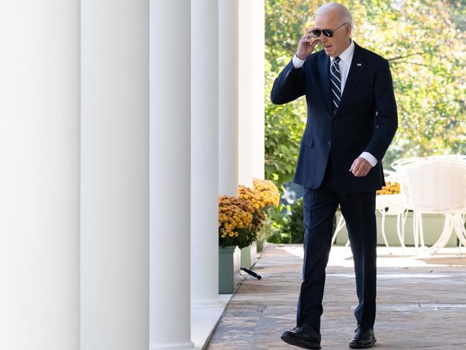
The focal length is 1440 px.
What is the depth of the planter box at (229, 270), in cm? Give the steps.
Opposite edges: (229, 246), (229, 294)
Actual span ≈ 39.2 cm
Span in the image = 294 − 246 = 48 px
Distance = focal length × actual span ÷ span in the image = 1440 × 39.2 ÷ 48 = 1176.0 cm
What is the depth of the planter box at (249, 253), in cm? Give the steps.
Opposite edges: (250, 244), (250, 268)
Actual span ≈ 25.3 cm
Span in the image = 268 − 244 = 24 px
Distance = focal length × actual span ÷ span in the image = 1440 × 25.3 ÷ 24 = 1518.0 cm
